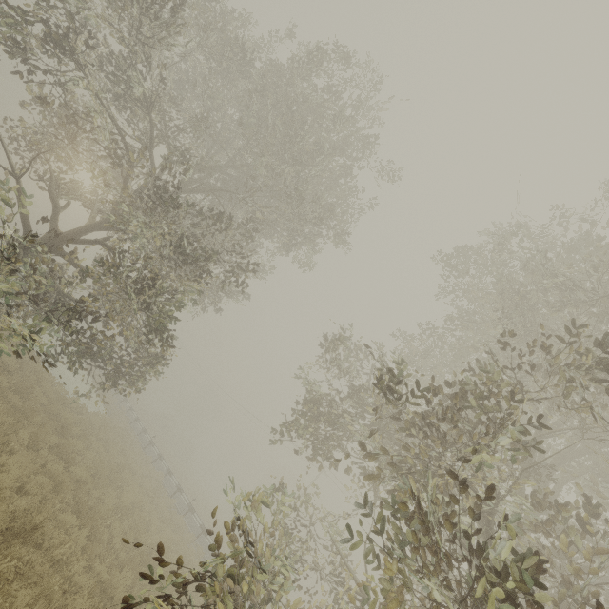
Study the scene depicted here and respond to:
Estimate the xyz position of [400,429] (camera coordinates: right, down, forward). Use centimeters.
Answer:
(186, 243, 591)

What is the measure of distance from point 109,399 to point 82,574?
2418cm

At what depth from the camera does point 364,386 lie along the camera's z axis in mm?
11297

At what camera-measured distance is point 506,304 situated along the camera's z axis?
9750 millimetres

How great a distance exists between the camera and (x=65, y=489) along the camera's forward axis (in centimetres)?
870

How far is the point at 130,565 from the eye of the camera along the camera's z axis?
8.64 metres

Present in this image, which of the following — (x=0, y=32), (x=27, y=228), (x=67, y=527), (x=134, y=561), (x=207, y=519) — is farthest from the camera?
(x=207, y=519)

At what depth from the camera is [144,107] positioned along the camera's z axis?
9.69 m

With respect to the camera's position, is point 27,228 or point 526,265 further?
point 27,228

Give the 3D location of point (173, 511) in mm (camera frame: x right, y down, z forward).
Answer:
(-8218, 12999, 19125)

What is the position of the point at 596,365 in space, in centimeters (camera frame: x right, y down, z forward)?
(432, 91, 451)

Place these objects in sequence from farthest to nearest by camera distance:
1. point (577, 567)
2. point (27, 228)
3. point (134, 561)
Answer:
point (27, 228), point (134, 561), point (577, 567)

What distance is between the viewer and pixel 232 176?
14.0m

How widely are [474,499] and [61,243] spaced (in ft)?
42.7

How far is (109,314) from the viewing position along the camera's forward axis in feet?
24.2

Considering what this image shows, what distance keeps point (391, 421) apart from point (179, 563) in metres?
7.93

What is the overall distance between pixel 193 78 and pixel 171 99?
287 centimetres

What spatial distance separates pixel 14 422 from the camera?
9188 mm

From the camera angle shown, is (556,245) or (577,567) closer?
(577,567)

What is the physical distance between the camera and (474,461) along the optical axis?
3568 mm

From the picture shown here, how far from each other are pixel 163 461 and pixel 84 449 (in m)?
15.2

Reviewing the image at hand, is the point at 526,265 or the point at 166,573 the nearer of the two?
the point at 526,265
